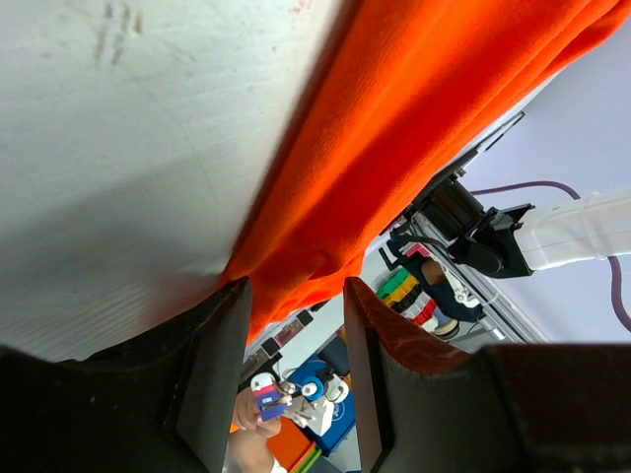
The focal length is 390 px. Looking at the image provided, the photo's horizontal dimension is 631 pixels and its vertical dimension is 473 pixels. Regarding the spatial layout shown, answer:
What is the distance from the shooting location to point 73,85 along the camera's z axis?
39 mm

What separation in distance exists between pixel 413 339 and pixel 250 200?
0.182ft

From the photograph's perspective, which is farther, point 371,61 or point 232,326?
point 232,326

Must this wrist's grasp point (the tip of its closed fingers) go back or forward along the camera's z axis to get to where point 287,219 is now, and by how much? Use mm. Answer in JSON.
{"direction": "back", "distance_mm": 24}

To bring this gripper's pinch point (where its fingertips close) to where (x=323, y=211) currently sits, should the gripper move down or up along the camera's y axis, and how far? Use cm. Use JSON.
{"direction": "up", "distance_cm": 2.8}

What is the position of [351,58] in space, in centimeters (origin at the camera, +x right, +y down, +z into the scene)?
(0.9, -3.8, 8.0)

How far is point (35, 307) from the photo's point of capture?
6.8 centimetres

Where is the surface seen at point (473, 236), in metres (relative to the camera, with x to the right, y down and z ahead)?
(0.199, -0.005, 0.464)

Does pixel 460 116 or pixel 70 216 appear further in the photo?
pixel 460 116

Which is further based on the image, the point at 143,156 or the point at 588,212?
the point at 588,212

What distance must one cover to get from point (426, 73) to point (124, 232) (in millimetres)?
93

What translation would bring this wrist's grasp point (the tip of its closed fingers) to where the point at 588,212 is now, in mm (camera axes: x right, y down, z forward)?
(275, -44, 220)

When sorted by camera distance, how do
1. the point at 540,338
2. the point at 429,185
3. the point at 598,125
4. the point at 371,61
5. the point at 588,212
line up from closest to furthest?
1. the point at 371,61
2. the point at 588,212
3. the point at 429,185
4. the point at 598,125
5. the point at 540,338

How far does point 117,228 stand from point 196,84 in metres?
0.029

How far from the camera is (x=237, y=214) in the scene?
107 mm

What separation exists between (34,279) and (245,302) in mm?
75

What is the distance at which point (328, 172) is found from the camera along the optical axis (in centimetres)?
11.7

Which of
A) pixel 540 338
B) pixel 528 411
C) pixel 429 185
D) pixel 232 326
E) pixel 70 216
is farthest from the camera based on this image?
pixel 540 338

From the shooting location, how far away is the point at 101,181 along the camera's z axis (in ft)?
0.176

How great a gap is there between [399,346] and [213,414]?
4.6 centimetres

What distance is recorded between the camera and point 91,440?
0.047 meters

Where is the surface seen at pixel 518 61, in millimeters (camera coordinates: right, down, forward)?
(64, -55, 117)

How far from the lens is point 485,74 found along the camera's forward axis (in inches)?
4.69

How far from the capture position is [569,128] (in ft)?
2.004

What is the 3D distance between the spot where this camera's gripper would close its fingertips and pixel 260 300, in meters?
0.025

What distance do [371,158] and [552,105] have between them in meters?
0.627

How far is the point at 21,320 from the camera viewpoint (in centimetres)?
6.8
